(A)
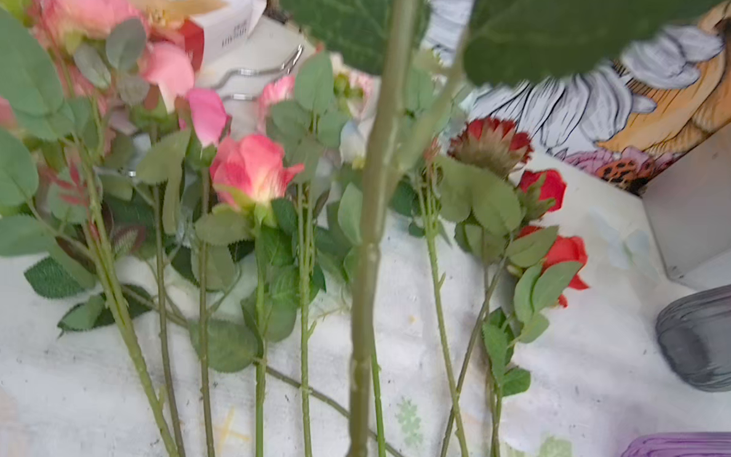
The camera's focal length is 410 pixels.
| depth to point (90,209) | 26.4 centimeters |
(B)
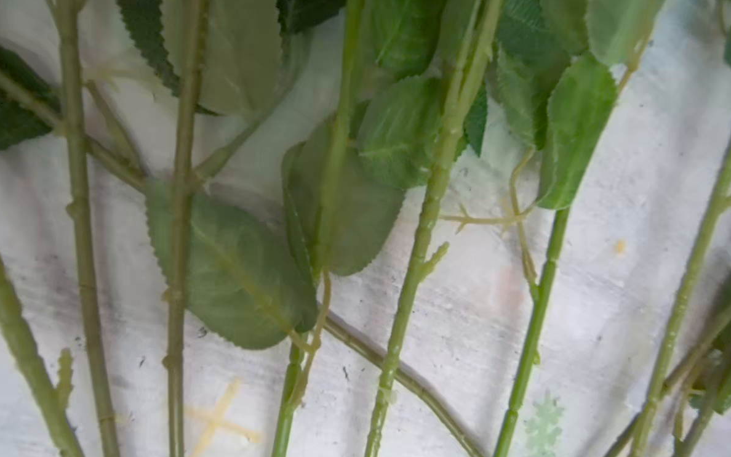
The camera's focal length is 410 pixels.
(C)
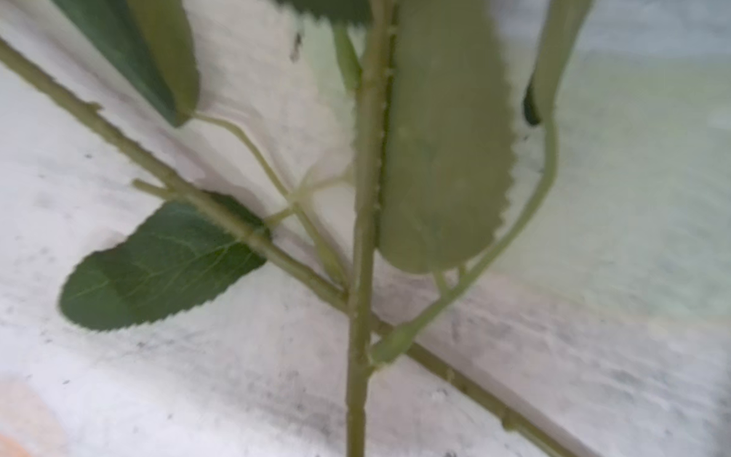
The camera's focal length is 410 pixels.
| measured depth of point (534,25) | 9.5 centimeters |
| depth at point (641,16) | 9.7 centimeters |
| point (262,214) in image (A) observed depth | 32.5 centimeters |
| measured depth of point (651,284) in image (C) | 10.0 centimeters |
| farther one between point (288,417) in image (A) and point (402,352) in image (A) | point (402,352) in image (A) |
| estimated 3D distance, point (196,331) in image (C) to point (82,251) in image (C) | 3.7 centimeters |
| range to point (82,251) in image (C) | 11.0 centimeters |
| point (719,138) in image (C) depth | 9.6 centimeters |
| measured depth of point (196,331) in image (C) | 10.9 centimeters |
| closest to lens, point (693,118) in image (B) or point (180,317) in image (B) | point (180,317) in image (B) |
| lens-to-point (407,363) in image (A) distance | 34.1 centimeters |
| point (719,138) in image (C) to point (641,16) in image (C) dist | 3.1 centimeters |
